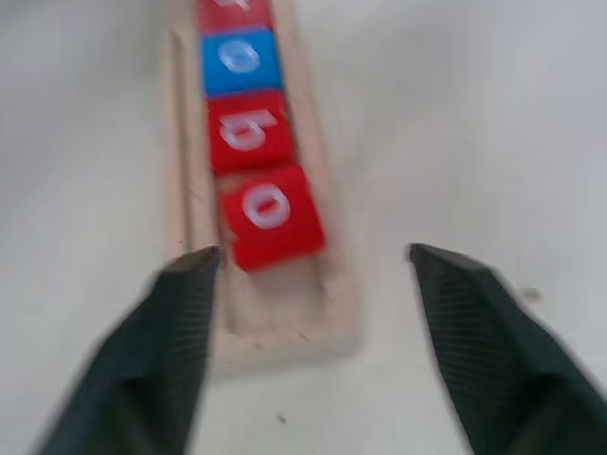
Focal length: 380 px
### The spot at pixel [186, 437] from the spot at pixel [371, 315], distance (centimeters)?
6.6 centimeters

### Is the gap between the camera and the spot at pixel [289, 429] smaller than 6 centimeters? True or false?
false

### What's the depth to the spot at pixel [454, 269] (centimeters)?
8.0 centimeters

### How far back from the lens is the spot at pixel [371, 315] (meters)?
0.118 meters

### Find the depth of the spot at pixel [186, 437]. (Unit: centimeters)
7.2 centimeters

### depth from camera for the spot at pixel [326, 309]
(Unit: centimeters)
12.0 centimeters

